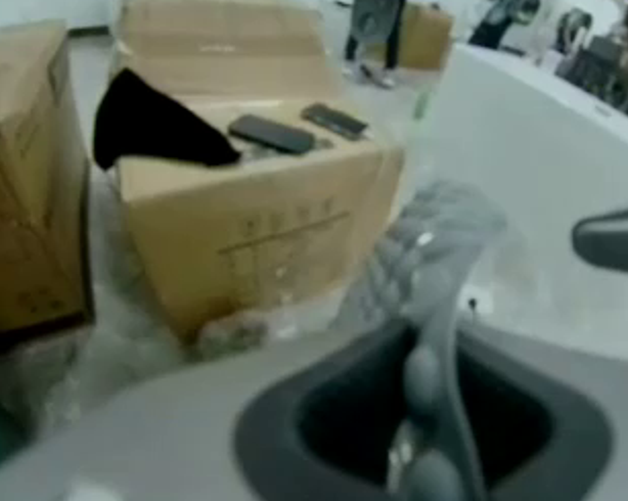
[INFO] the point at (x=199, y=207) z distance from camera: 0.49 m
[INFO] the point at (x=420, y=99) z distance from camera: 1.64 m
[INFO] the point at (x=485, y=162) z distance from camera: 1.26 m
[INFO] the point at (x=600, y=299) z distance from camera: 0.92 m
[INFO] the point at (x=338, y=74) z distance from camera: 0.77 m
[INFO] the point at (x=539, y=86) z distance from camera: 0.91 m
